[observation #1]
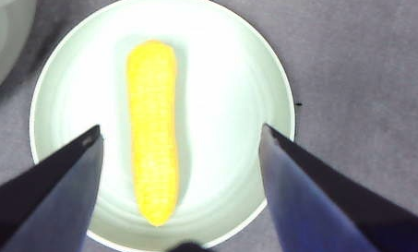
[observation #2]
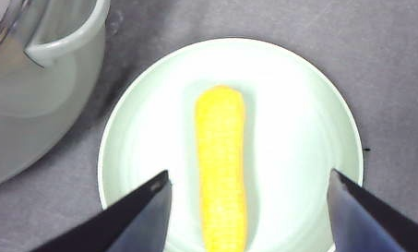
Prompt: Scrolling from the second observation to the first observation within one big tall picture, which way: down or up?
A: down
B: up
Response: A

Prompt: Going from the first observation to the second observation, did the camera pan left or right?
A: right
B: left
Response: B

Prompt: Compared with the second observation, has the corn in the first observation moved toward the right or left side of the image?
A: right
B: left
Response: B

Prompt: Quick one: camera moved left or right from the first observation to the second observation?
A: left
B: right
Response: A

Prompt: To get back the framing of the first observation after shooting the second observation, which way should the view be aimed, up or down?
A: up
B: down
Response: B

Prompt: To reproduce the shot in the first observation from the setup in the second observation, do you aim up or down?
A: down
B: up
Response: A

